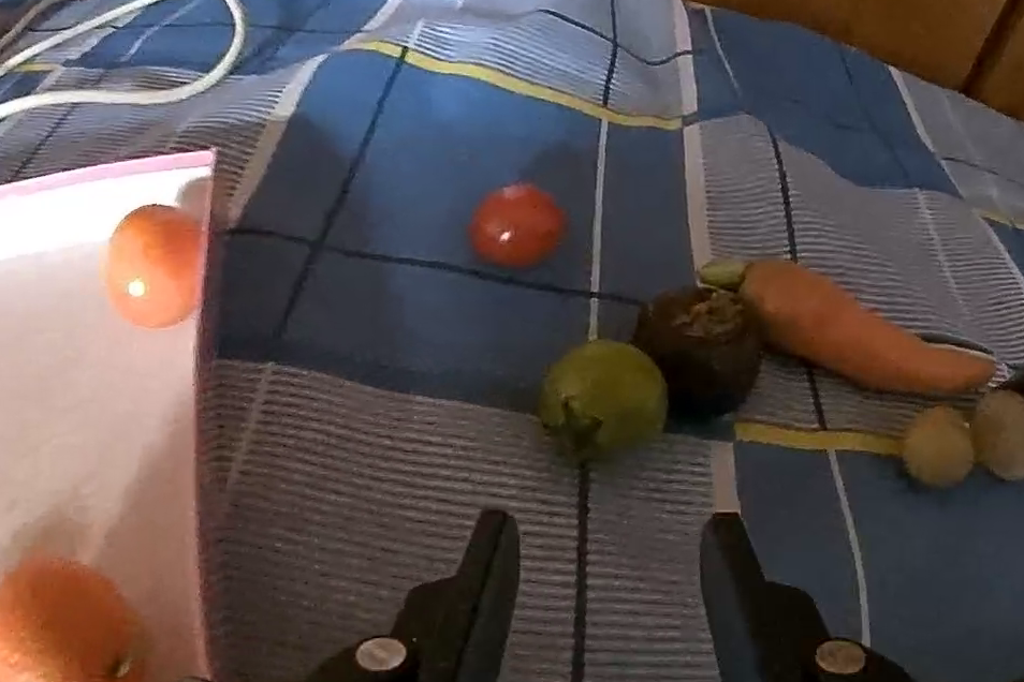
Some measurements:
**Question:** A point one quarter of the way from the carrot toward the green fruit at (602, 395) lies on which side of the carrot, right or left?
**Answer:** Left.

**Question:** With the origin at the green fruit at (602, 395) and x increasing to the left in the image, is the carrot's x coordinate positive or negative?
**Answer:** Negative.

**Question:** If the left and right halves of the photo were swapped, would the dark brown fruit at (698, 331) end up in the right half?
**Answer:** No.

